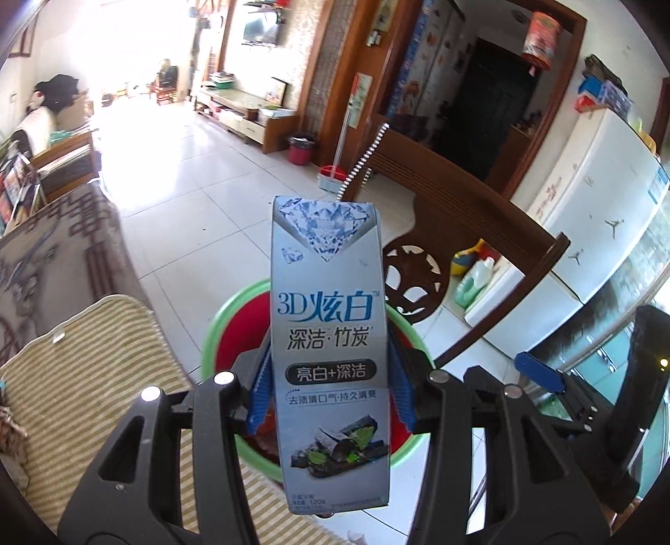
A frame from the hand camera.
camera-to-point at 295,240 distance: 9.9 cm
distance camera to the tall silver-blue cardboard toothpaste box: 9.4 cm
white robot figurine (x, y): White robot figurine not found
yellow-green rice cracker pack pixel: Yellow-green rice cracker pack not visible
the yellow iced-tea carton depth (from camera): Not in the image
